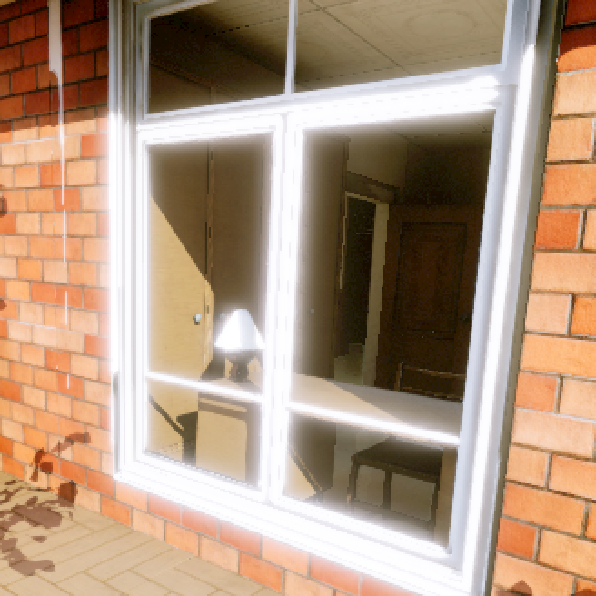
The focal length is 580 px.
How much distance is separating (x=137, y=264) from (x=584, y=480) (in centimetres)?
218

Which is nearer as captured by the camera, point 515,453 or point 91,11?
point 515,453

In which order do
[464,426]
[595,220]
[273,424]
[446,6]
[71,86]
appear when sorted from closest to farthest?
[595,220] → [464,426] → [273,424] → [71,86] → [446,6]

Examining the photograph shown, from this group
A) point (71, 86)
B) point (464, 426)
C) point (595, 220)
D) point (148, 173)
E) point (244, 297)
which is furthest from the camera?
point (244, 297)

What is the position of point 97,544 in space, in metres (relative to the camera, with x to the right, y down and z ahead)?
(-1.00, 1.24, 2.76)

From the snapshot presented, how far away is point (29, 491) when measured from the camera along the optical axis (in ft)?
11.1

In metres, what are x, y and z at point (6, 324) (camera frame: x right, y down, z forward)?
(-1.77, 0.19, 3.56)

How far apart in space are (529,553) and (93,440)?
90.3 inches

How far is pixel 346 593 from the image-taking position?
2201 millimetres

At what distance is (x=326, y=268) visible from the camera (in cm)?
460

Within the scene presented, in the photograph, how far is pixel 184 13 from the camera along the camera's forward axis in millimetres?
3627

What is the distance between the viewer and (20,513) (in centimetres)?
307

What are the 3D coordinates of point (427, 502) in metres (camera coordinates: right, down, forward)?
(0.82, 1.30, 3.50)

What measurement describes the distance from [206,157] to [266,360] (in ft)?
4.91

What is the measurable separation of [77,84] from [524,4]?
7.05 feet

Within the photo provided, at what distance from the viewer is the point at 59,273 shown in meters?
3.24

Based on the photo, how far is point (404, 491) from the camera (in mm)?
3668

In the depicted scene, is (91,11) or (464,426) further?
(91,11)

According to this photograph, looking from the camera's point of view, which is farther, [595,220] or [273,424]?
[273,424]

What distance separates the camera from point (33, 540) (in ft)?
9.07

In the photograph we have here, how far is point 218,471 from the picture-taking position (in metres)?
2.86

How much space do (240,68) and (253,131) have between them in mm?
1974

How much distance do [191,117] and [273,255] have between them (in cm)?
75
